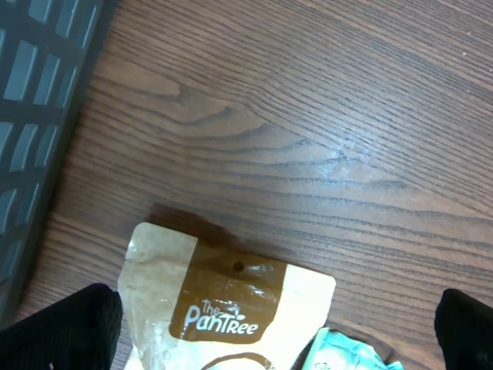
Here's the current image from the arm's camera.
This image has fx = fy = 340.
The Pantree pouch at (226, 307) lies roughly 0.145 m from the fingertips.
